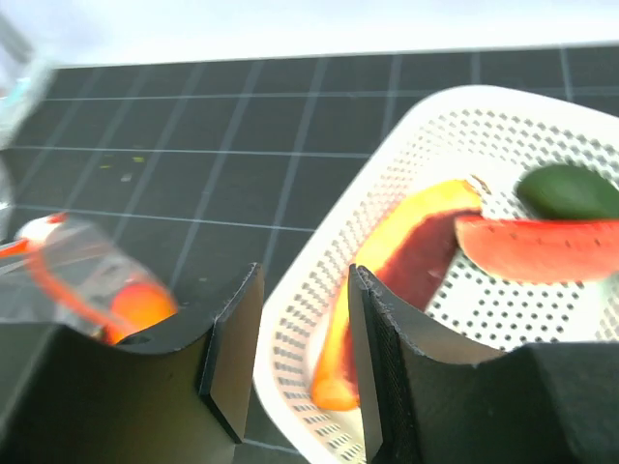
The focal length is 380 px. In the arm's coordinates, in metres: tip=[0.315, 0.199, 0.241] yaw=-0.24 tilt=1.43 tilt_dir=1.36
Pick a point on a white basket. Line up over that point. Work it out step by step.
White basket: pixel (493, 132)
Where the gripper would land: (364, 380)
Error right in the image ≈ 0.153 m
Error up in the image ≈ 0.221 m
Image right, in the arm's axes = (cos(yaw), sin(yaw)) = (cos(-0.24), sin(-0.24)) = (0.971, -0.238)
Image up, in the arm's axes = (-sin(yaw), cos(yaw)) = (0.238, 0.971)
Move = error right · image right + error up · image up = 0.153 · (0.971, -0.238) + 0.221 · (0.238, 0.971) = (0.201, 0.178) m
New position = tip + move = (0.315, 0.199) + (0.201, 0.178) = (0.516, 0.377) m
Distance to move = √(0.201² + 0.178²) = 0.268 m
Already lined up (within 0.02 m)? 0.268 ≥ 0.02, so no
